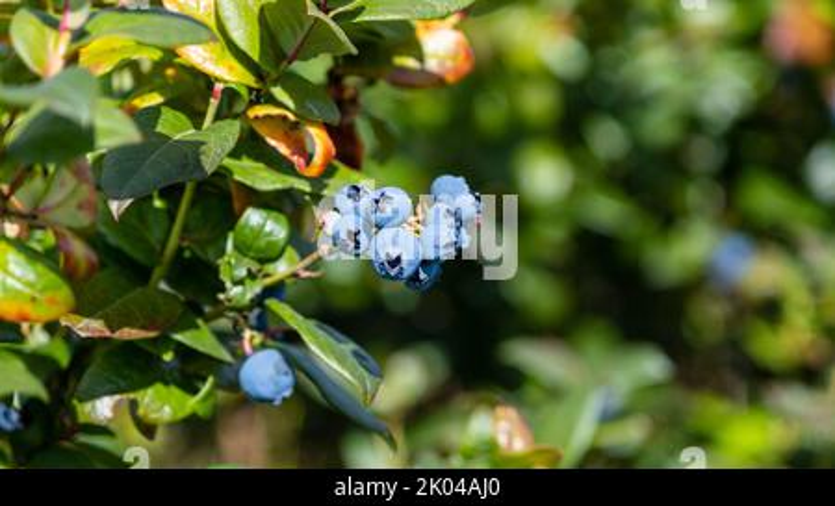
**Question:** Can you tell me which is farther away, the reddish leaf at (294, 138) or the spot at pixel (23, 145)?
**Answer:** the reddish leaf at (294, 138)

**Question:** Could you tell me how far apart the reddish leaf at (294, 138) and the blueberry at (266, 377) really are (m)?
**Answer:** about 0.065 m

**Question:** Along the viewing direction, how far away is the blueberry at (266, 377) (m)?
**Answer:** about 0.554 m

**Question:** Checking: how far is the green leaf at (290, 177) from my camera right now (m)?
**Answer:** about 0.540 m

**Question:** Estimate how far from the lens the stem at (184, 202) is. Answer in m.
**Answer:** about 0.549 m

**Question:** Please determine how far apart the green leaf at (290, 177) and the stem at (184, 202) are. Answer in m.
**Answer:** about 0.029 m

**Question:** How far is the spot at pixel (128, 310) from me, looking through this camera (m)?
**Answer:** about 0.533 m

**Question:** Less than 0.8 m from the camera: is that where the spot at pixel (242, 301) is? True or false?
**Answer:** true

